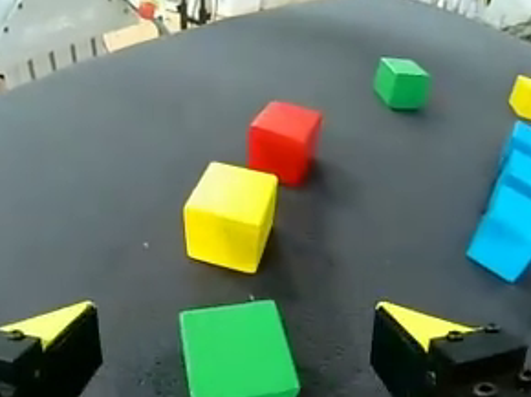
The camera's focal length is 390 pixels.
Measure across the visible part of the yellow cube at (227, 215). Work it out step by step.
Real size ≈ 4.1 cm
Edges: (216, 264), (240, 166)
Apparent size = sqrt((240 - 216)^2 + (264 - 166)^2) = 101 px
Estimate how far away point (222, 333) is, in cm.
10.1
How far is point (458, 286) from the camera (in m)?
0.151
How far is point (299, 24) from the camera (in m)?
0.429
